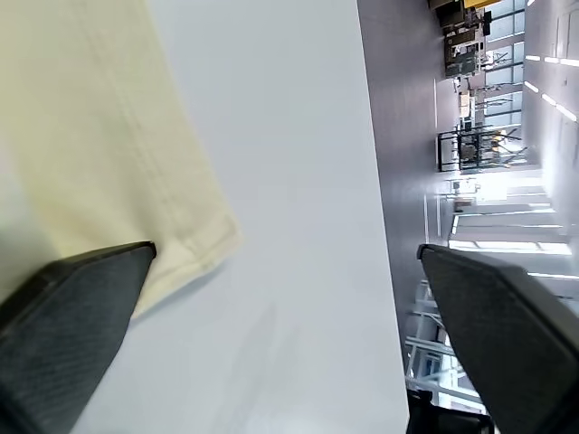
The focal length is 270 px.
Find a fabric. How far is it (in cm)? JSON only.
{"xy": [111, 167], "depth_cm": 8.6}
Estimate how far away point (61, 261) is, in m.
0.064
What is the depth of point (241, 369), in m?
0.134
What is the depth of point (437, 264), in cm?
8.7
